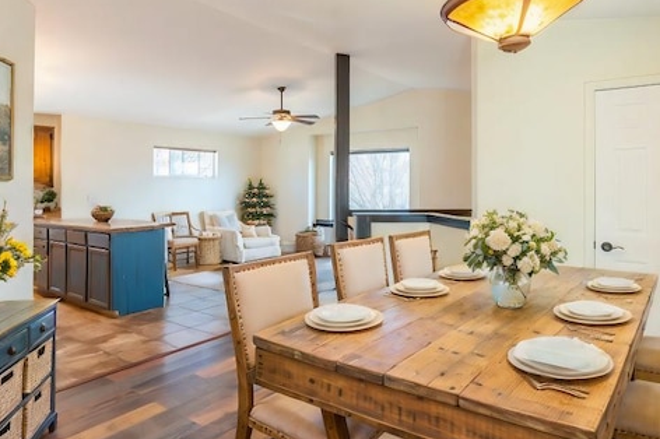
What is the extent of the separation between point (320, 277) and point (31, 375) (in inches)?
189

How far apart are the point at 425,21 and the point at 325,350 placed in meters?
3.04

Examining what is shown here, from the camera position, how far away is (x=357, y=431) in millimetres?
1622

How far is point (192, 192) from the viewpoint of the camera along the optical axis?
866 centimetres

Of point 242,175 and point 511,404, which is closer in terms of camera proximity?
point 511,404

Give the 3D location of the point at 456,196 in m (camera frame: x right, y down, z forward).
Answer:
(2.00, -0.38, 7.15)

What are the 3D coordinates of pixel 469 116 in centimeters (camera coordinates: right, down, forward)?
(213, -159, 688)

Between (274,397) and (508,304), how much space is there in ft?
3.40

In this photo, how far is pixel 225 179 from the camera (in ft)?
30.4

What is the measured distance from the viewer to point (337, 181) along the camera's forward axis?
5165 mm

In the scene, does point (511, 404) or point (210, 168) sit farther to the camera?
point (210, 168)

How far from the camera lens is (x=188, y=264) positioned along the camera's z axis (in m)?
7.59

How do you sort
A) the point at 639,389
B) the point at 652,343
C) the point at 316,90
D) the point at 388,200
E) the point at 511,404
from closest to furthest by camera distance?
1. the point at 511,404
2. the point at 639,389
3. the point at 652,343
4. the point at 316,90
5. the point at 388,200

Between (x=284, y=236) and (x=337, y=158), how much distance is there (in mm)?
4725

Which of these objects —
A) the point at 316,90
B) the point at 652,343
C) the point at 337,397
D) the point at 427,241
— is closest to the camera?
the point at 337,397

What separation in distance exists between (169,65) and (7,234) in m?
3.40

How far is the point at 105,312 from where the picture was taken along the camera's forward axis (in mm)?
4501

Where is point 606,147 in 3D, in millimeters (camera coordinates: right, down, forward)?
(1912, -505, 3148)

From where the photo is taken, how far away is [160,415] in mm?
2553

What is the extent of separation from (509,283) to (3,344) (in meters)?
2.14

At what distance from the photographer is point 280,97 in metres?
6.73

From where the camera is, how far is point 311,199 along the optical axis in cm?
925
